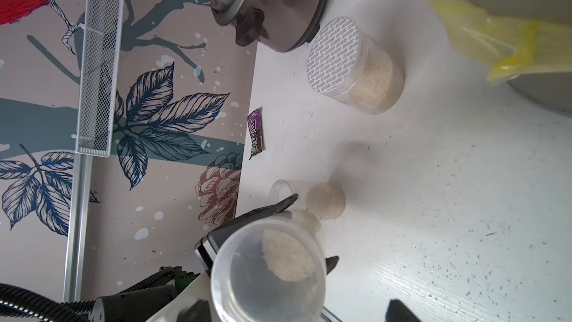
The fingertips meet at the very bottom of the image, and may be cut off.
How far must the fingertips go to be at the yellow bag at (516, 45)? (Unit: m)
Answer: 0.160 m
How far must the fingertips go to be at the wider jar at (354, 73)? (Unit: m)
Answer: 0.246 m
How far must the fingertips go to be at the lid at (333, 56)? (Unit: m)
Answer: 0.268 m
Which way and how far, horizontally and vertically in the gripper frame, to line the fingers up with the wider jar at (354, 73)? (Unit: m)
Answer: right 0.064 m; up 0.084 m
